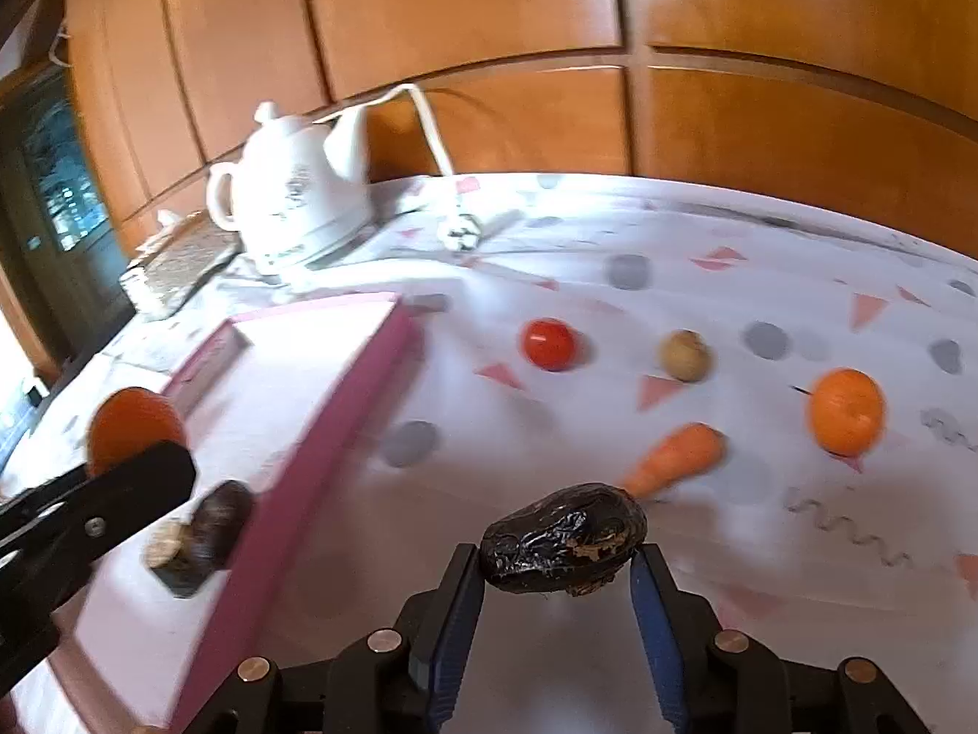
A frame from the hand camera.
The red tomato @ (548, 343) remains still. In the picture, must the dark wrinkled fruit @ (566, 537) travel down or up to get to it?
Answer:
Up.
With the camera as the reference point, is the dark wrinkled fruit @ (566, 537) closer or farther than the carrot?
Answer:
Closer.
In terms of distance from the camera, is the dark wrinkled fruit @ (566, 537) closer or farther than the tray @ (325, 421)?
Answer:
Closer.
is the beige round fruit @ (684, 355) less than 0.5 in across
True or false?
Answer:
False.
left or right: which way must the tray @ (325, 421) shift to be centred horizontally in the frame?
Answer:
Right.
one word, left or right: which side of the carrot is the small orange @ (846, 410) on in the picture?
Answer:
Right.
